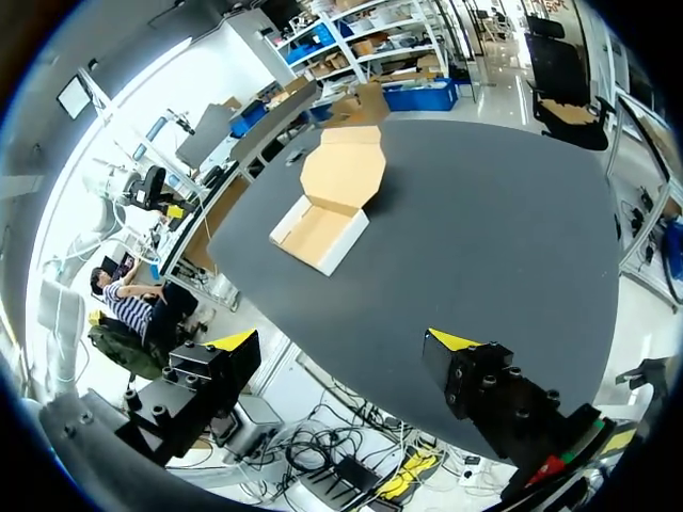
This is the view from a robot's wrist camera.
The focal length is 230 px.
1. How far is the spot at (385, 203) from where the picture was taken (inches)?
~18 in
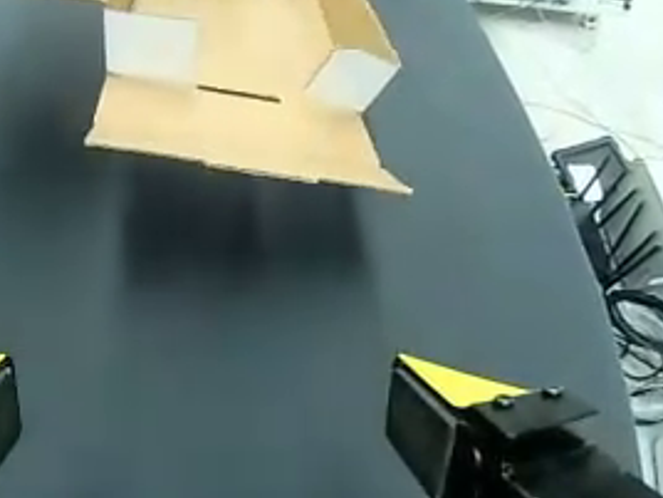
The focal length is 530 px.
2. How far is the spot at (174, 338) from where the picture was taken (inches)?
~10 in
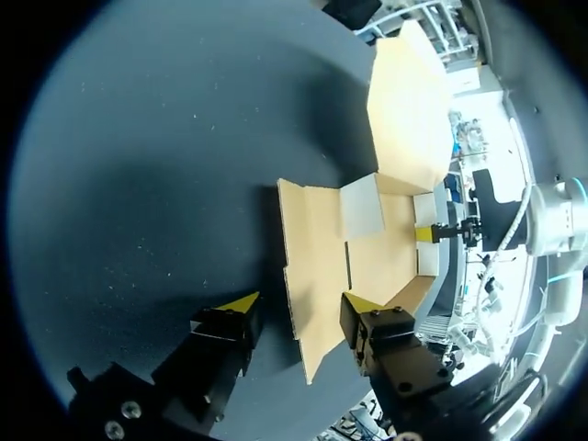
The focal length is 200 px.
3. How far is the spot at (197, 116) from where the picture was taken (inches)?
~4 in
